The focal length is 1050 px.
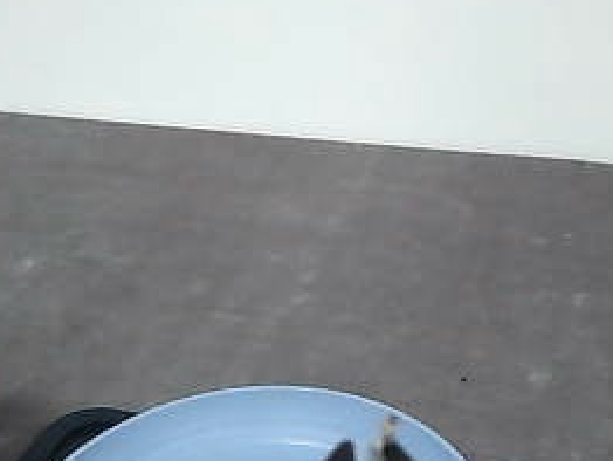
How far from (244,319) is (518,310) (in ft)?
0.525

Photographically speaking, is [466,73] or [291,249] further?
[466,73]

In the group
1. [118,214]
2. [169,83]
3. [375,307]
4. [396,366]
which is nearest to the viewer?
[396,366]

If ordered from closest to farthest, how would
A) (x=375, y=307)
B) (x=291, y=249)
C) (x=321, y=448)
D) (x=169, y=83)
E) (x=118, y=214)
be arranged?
1. (x=321, y=448)
2. (x=375, y=307)
3. (x=291, y=249)
4. (x=118, y=214)
5. (x=169, y=83)

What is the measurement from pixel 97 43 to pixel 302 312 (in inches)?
13.54

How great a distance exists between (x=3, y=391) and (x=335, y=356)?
0.577 feet

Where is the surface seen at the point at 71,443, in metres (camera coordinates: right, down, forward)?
(-0.113, 0.103, 0.515)

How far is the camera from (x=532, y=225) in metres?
0.694

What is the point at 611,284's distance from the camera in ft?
2.066

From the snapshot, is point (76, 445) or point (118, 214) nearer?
point (76, 445)

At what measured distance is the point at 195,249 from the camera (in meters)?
0.687

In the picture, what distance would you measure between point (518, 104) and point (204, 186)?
0.238m

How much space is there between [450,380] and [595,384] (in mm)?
76

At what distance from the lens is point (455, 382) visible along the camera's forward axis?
55.4 cm

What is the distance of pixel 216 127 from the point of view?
85.4cm

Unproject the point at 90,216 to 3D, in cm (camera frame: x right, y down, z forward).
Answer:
(-14.7, -0.9, 73.0)

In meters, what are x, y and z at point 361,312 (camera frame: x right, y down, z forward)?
(0.032, 0.048, 0.614)

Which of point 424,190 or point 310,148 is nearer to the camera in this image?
point 424,190

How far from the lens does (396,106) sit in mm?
803

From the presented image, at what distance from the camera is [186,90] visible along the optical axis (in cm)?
84.5

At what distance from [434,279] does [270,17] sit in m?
0.268

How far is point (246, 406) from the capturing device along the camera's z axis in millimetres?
495

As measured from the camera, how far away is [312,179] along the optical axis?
0.766 metres
